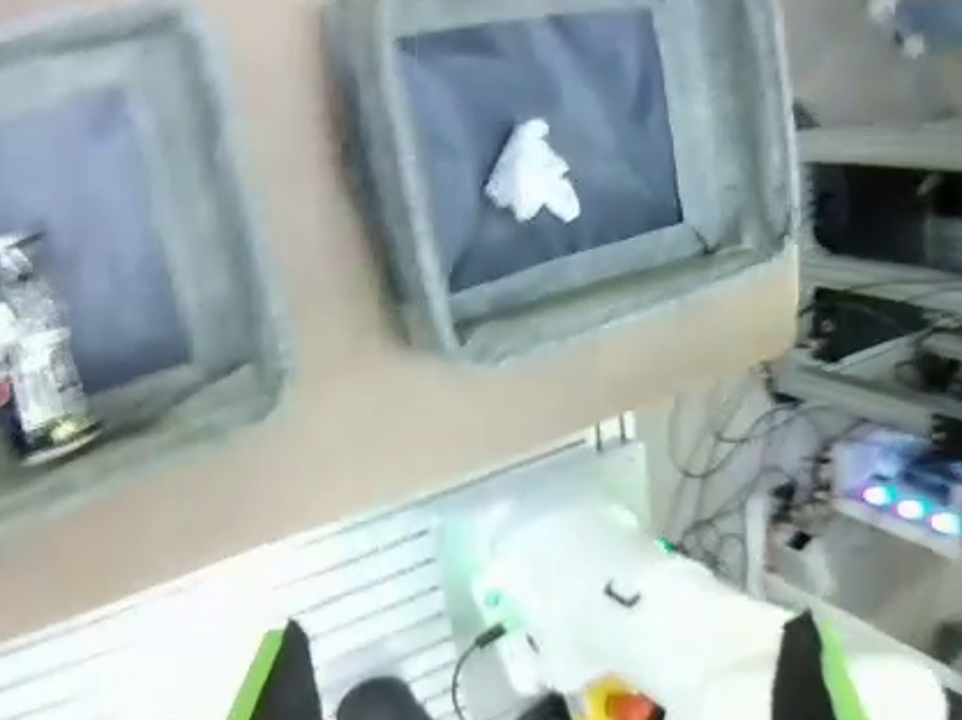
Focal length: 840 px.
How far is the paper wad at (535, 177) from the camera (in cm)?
54.7
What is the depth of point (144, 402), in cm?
43.2
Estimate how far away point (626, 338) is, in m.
0.614
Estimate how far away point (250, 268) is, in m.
0.400
